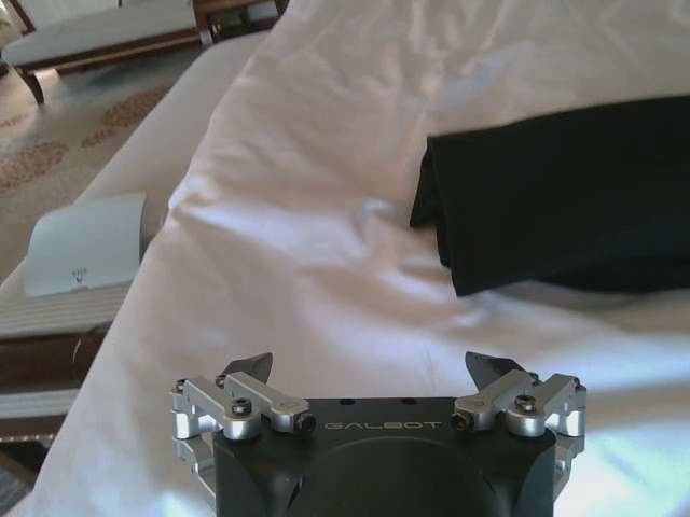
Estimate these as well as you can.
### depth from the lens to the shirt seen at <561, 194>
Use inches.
11.0 inches

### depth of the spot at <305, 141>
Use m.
0.419 meters

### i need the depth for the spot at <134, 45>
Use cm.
273.1 centimeters

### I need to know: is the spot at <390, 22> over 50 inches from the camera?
No

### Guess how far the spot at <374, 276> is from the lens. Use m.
0.293 meters

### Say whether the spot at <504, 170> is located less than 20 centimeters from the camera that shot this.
No

